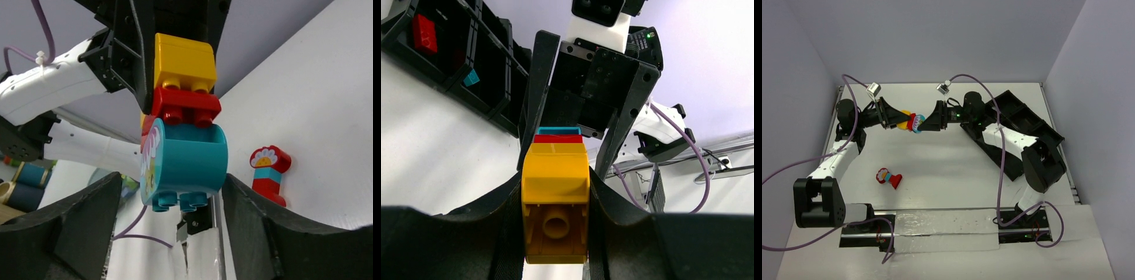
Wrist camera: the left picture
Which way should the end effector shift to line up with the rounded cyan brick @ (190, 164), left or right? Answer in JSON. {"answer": "right"}
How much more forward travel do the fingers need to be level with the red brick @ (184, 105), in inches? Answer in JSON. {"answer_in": 0.4}
